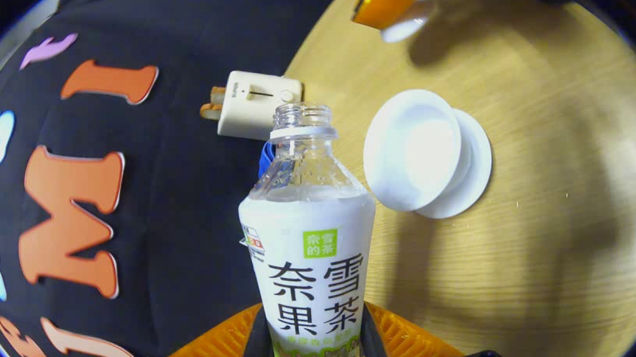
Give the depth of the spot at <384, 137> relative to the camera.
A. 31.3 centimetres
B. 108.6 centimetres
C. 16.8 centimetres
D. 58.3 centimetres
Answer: C
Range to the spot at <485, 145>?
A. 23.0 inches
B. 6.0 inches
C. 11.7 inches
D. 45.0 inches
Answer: B
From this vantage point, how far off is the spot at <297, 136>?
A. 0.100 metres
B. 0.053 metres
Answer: A
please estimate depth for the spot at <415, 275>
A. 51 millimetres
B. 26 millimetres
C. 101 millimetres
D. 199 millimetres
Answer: D
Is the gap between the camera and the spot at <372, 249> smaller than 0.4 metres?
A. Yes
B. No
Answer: A
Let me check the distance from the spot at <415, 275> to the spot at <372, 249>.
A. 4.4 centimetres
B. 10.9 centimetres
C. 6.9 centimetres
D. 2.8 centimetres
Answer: C
